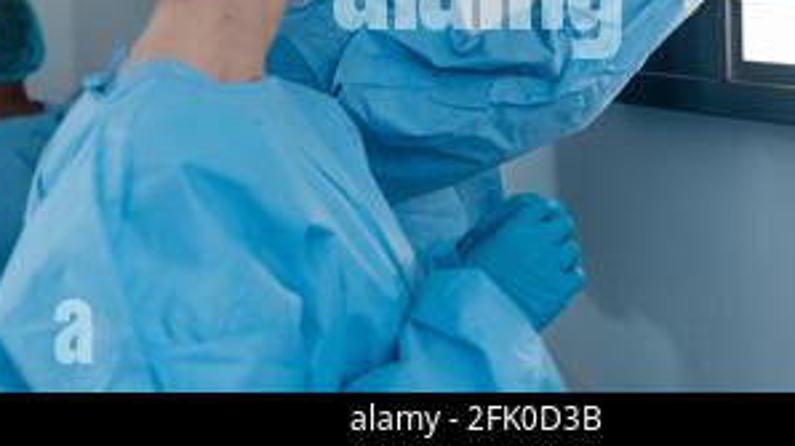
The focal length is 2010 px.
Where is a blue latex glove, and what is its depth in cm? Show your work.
Location: (529, 255)
Edge pixels: (494, 209), (564, 308)
Size in pixels = sqrt((564 - 494)**2 + (308 - 209)**2) = 121 px
Real size ~ 11.6 cm
Depth = focal length * real size / size in pixels = 2010 * 11.6 / 121 = 192.7 cm
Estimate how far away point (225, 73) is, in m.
1.732
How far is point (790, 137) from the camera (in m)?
2.418
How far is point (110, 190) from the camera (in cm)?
161.1
